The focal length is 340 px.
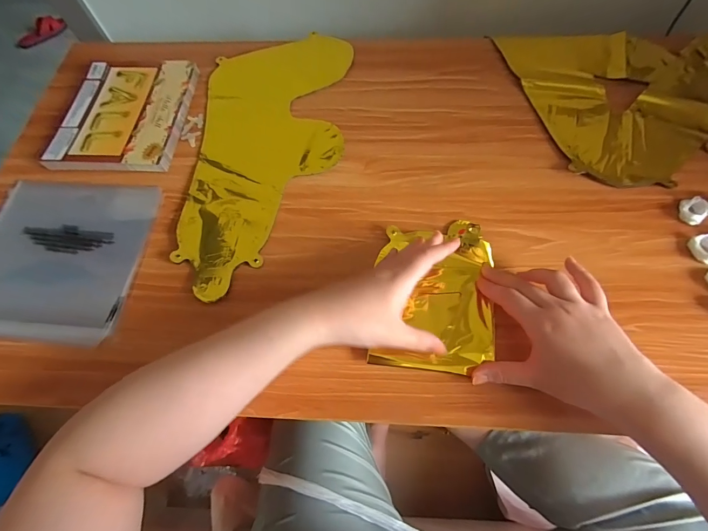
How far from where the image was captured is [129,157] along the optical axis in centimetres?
43.8

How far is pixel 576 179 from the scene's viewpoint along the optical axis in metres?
0.41

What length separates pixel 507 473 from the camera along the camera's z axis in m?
0.51

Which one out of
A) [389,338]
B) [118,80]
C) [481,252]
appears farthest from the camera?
[118,80]

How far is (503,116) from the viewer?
46.3cm

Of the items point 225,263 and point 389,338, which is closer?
point 389,338

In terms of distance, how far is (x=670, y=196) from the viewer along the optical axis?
15.84 inches

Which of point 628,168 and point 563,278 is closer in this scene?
point 563,278

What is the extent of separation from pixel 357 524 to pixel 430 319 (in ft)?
1.05

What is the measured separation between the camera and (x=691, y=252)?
0.37 metres

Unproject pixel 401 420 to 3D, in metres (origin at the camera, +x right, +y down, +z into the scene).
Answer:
(0.046, 0.149, 0.328)

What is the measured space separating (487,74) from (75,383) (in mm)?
664

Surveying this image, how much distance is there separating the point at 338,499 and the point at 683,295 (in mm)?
488

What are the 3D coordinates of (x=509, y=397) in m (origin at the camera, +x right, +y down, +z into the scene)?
(0.141, 0.120, 0.309)

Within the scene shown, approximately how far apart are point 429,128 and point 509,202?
15.1 centimetres

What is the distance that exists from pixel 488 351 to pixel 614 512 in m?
0.32

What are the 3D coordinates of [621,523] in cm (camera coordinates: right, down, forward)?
(33.6, 32.4, 42.7)

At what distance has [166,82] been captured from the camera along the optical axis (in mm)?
491

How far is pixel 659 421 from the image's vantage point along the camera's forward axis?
24.6 cm

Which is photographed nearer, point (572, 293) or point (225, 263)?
point (572, 293)

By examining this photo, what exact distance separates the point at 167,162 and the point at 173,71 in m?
0.16

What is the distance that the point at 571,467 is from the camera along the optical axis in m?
0.47

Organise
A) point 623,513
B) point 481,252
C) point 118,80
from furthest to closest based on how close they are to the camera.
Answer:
1. point 118,80
2. point 623,513
3. point 481,252
